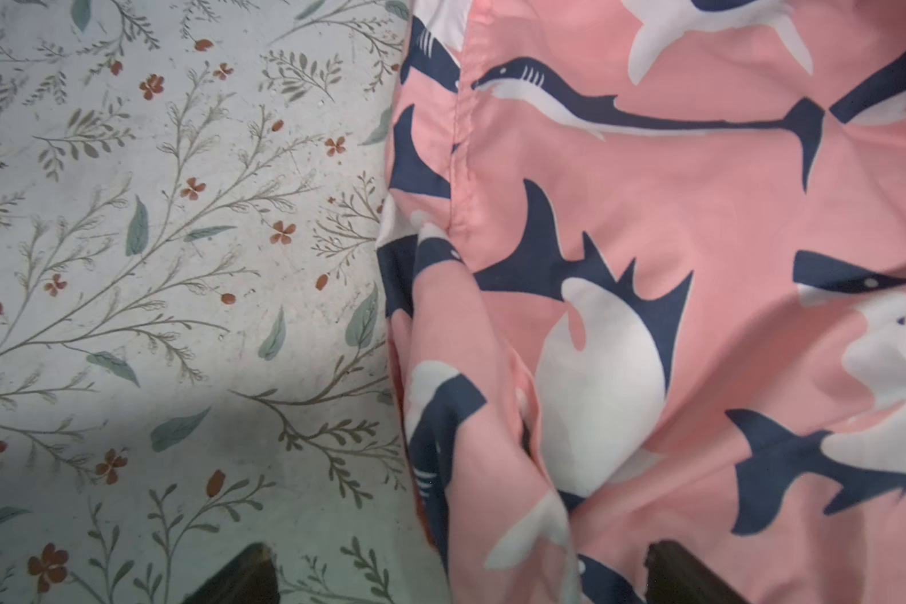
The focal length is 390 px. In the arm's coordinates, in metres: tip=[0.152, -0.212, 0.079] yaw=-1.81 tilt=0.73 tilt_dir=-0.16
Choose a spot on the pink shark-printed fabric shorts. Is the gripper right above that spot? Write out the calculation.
Pink shark-printed fabric shorts: pixel (692, 241)
Going straight down, the gripper lands at: (458, 558)
Gap right in the image: about 0.080 m
Gap up in the image: about 0.090 m
Image right, in the arm's axes = (cos(yaw), sin(yaw)) = (cos(-1.81), sin(-1.81)) = (-0.237, -0.972)
Image up, in the arm's axes = (-sin(yaw), cos(yaw)) = (0.972, -0.237)
Move = gap right * image right + gap up * image up = 0.080 * (-0.237, -0.972) + 0.090 * (0.972, -0.237) = (0.069, -0.099) m
New position = tip + move = (0.152, -0.212) + (0.069, -0.099) = (0.221, -0.311) m
Length of the move = sqrt(0.069^2 + (-0.099)^2) = 0.121 m
Lined up (within 0.02 m)? 0.121 >= 0.02, so no
